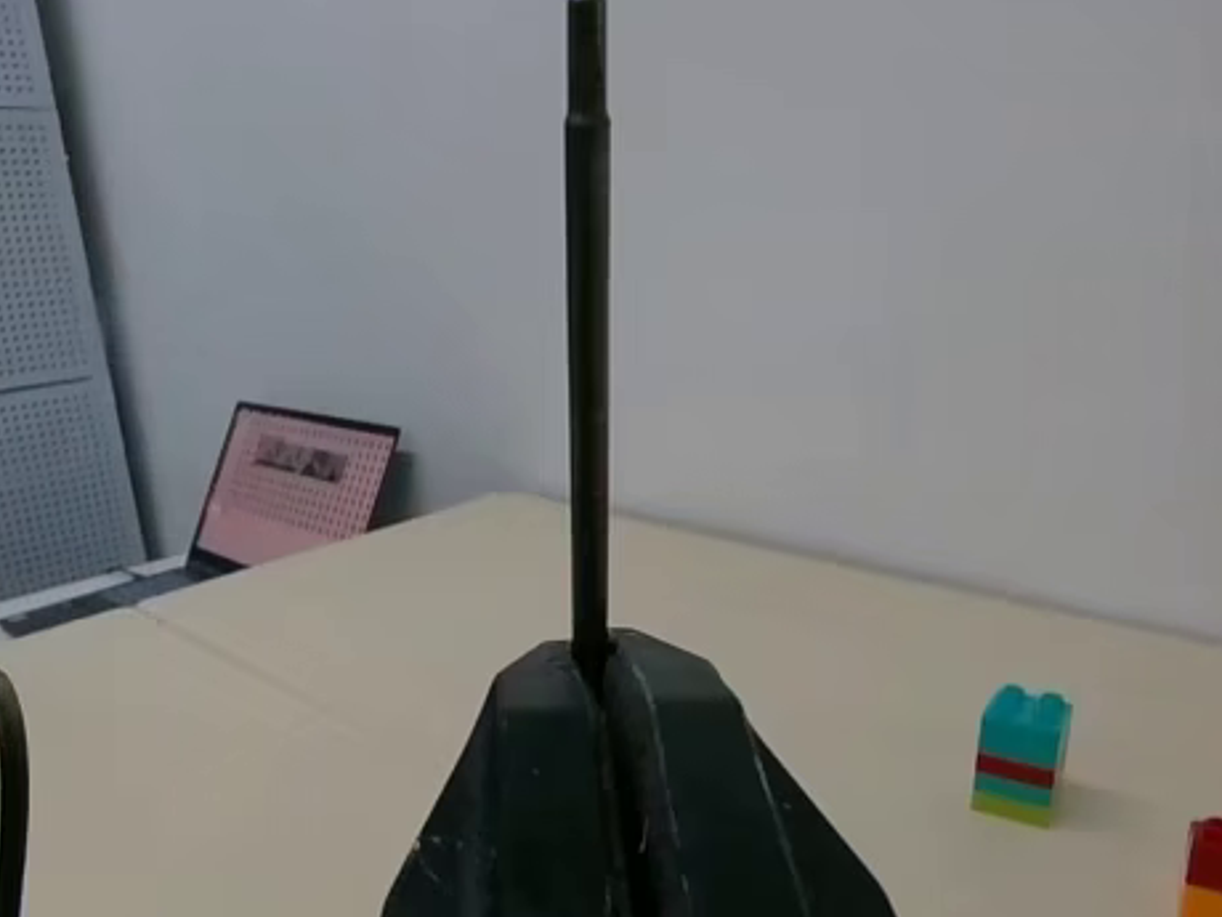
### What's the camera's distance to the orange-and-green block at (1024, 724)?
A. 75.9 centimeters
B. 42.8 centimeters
B. 42.8 centimeters

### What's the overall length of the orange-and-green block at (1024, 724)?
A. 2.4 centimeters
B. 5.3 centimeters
B. 5.3 centimeters

